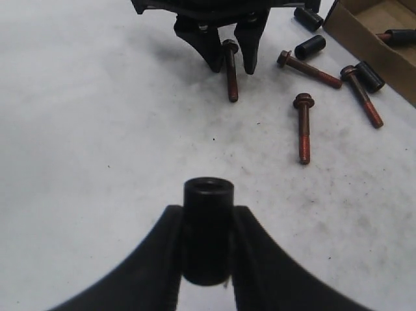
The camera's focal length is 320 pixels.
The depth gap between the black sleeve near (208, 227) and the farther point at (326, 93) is twenty-four centimetres.
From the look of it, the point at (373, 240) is twenty-seven centimetres from the camera.
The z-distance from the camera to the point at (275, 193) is twenty-eight centimetres.
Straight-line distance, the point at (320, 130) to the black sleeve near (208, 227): twenty-five centimetres.
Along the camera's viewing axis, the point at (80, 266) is twenty-three centimetres out.
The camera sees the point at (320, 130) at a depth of thirty-two centimetres.
